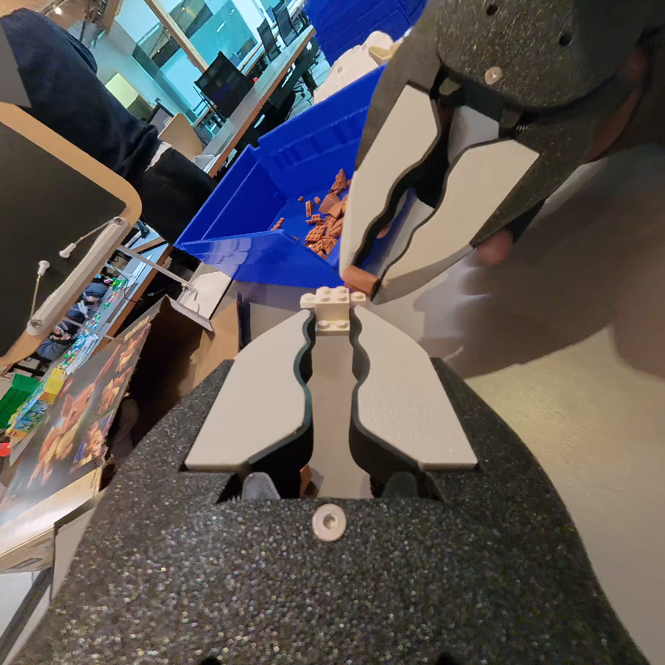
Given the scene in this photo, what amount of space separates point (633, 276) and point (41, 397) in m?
1.826

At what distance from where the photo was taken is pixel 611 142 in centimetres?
14.0

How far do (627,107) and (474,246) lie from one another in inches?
3.79

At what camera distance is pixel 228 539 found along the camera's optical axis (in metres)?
0.048

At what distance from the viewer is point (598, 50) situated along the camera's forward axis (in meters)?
0.098

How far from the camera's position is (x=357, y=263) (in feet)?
0.507

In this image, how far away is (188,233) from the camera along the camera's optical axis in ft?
1.367

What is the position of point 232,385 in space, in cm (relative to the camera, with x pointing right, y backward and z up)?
(-3.0, -8.4, -1.6)

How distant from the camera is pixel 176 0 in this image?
484.0 cm

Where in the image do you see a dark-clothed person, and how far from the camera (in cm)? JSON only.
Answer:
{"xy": [90, 108], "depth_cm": 105.2}

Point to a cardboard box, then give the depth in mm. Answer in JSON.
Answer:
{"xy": [72, 396], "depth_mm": 411}

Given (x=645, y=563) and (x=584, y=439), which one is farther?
(x=584, y=439)

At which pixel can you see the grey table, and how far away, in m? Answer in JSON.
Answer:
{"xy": [557, 450], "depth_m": 0.143}

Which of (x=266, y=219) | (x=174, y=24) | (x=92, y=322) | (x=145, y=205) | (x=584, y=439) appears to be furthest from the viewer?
(x=174, y=24)

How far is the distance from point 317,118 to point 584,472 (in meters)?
0.426

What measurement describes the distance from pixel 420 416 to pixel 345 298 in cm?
6.9

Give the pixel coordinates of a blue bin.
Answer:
(251,251)

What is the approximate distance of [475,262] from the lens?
0.737ft

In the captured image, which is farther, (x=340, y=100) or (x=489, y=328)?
(x=340, y=100)

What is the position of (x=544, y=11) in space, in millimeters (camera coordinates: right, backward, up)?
(78, -102, 117)

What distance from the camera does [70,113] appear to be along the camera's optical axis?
101.6cm
